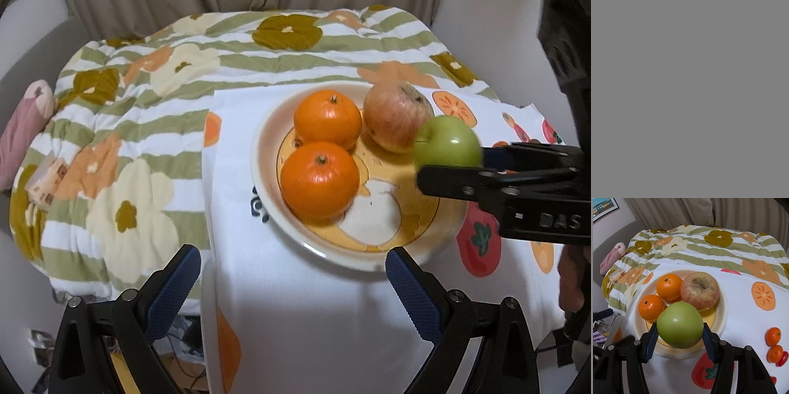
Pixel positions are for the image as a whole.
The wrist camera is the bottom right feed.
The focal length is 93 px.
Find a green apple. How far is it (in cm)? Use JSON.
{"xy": [679, 325], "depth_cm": 9.0}
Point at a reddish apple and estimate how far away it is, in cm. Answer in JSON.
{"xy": [700, 289], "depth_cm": 13.9}
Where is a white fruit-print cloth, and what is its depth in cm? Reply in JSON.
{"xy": [746, 318], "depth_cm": 15.2}
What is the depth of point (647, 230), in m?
0.935
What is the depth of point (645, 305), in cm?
17.5
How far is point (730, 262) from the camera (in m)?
0.454
